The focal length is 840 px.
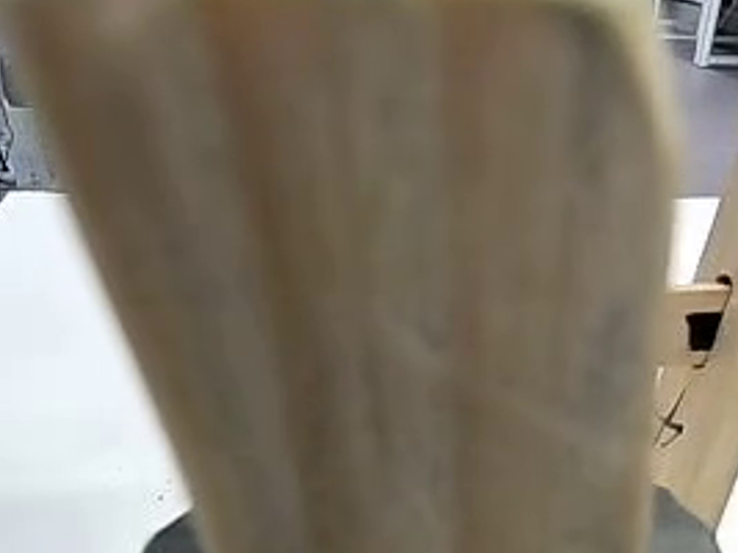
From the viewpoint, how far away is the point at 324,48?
2.19 inches

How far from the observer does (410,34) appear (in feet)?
0.181

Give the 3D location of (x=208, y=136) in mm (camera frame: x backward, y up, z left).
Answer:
(-58, 9, 10)

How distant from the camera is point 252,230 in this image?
0.058 metres

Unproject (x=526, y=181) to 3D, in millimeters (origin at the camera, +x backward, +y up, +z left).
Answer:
(-57, 6, -10)

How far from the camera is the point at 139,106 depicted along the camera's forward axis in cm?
5.8

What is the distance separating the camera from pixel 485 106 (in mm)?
56

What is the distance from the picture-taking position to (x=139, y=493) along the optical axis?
387 mm

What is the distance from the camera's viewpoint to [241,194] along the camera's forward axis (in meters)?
0.058

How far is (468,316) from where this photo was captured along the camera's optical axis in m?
0.058

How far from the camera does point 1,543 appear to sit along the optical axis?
35.5cm

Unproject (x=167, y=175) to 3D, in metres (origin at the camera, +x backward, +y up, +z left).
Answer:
(-0.059, 0.006, 0.013)
